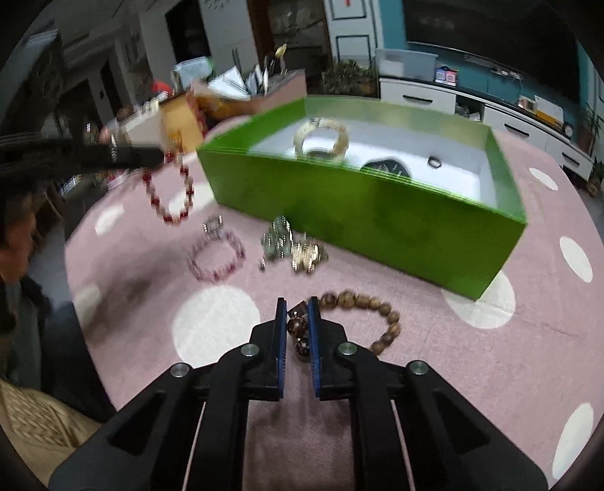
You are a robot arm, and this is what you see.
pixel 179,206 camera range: 10.8 inches.
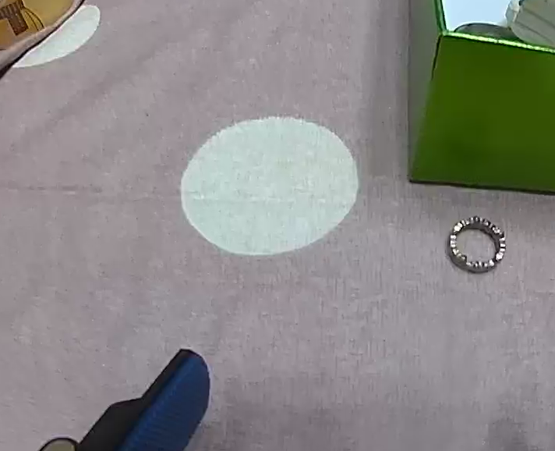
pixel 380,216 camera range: 7.1 inches.
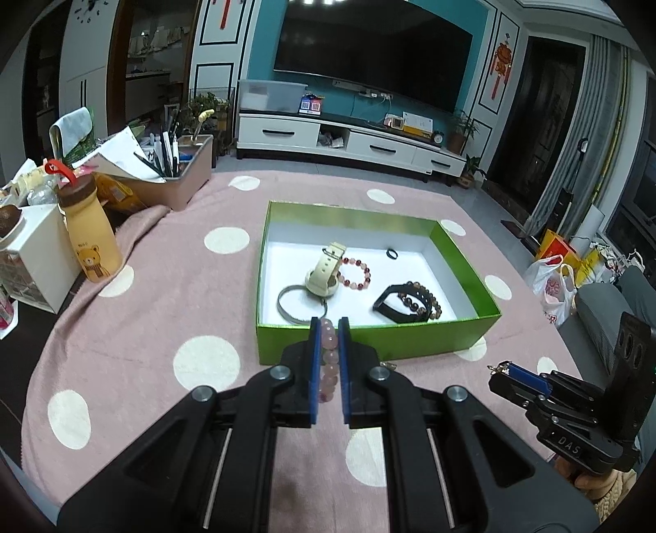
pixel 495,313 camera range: 10.1 inches.
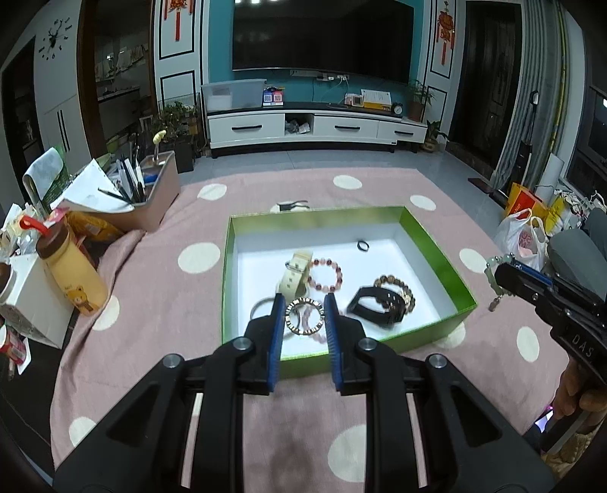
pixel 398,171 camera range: 24.7 inches.
